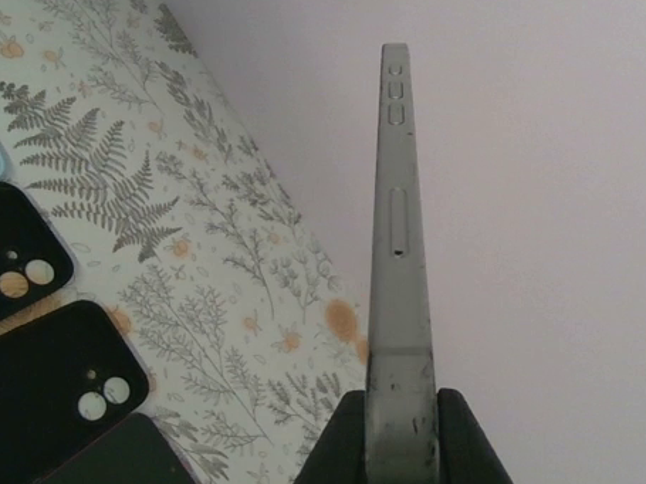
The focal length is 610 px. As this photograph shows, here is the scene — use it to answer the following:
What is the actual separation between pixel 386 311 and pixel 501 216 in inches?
16.19

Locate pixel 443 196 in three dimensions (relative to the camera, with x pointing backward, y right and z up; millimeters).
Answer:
(-500, 101, 38)

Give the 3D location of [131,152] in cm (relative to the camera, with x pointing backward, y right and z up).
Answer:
(-48.5, -14.5, 6.9)

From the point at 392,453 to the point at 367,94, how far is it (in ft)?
1.501

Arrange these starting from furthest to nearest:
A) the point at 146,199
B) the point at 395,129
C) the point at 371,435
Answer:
1. the point at 146,199
2. the point at 395,129
3. the point at 371,435

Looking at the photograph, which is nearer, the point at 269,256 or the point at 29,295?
the point at 29,295

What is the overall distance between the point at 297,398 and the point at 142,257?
0.524 feet

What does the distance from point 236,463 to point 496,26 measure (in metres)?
0.359

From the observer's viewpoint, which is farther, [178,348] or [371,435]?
[178,348]

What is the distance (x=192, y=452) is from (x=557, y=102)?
347 mm

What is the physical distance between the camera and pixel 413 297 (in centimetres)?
9.3

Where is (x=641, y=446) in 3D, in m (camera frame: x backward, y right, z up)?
(-0.482, 0.262, -0.169)

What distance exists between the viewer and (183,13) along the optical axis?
579 mm

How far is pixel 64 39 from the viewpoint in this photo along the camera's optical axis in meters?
0.489

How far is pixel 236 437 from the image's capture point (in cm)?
43.9

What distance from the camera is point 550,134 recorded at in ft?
1.423

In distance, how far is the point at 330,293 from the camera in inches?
22.28

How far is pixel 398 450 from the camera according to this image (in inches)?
2.92

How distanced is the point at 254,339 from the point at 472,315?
0.186 metres

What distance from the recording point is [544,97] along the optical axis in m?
0.427

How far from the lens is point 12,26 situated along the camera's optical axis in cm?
46.2

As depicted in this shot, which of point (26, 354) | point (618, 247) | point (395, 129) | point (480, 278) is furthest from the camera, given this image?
point (480, 278)

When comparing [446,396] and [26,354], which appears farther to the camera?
[26,354]
